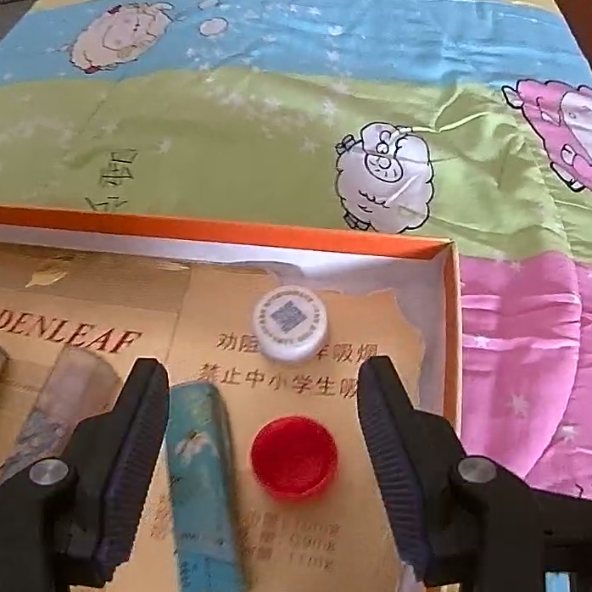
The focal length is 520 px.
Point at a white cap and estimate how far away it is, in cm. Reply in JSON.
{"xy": [292, 321], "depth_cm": 20.1}
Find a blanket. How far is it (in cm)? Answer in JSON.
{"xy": [315, 86], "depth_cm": 30.8}
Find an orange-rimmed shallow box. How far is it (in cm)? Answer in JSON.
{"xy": [451, 340], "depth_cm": 17.3}
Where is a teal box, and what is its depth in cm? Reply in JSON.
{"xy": [203, 484], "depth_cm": 16.5}
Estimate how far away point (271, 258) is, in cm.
21.9
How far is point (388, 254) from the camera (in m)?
0.204
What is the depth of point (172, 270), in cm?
23.6
